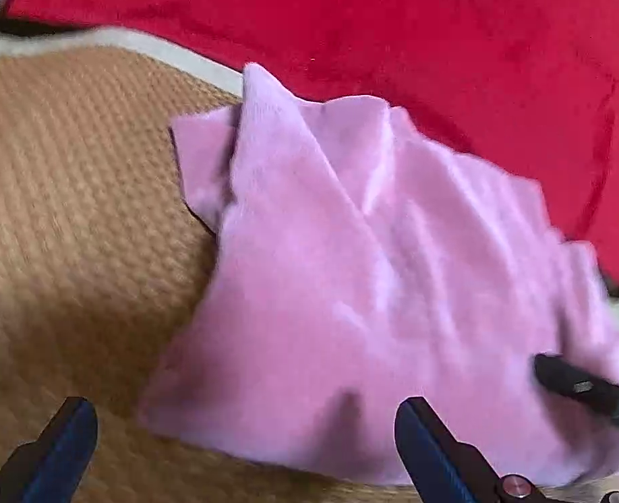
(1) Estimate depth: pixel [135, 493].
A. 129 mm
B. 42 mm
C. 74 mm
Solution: A. 129 mm
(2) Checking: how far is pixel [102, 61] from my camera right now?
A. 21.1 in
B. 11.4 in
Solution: B. 11.4 in
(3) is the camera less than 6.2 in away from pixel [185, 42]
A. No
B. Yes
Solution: A. No
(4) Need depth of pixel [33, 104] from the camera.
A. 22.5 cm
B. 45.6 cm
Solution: A. 22.5 cm
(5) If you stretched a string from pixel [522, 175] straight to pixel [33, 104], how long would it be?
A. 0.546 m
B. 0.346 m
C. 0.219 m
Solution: A. 0.546 m
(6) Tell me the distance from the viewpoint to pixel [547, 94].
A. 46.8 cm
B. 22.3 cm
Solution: A. 46.8 cm
